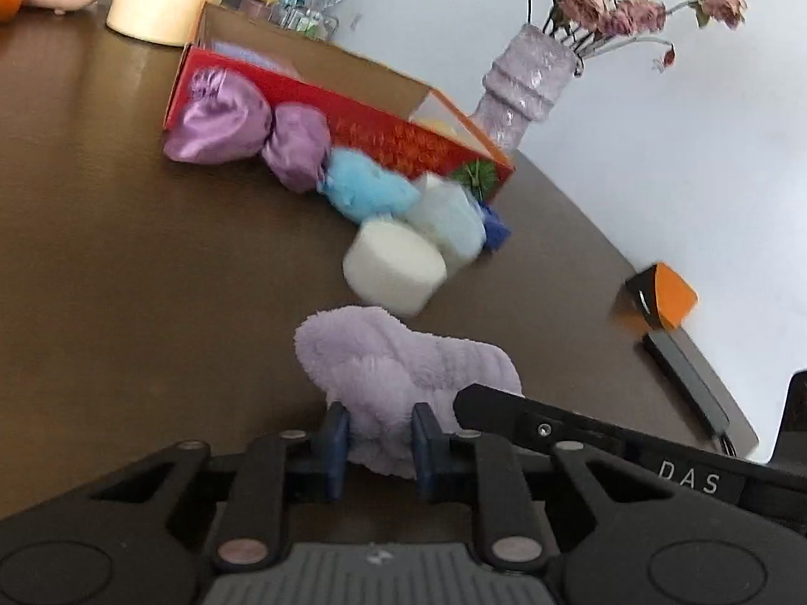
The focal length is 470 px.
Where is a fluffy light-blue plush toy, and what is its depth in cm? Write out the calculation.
Position in the image: (362, 190)
Edges: (326, 169), (403, 213)
Apparent span = sqrt((403 - 326)^2 + (213 - 169)^2) = 89 px
Physical span ≈ 6.4 cm
Distance from the camera = focal length * physical span / apparent span = 470 * 6.4 / 89 = 33.8 cm
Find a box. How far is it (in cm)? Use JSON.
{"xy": [376, 110], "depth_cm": 35.4}
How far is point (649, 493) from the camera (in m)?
0.072
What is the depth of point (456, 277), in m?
0.360
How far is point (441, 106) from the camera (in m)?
0.559
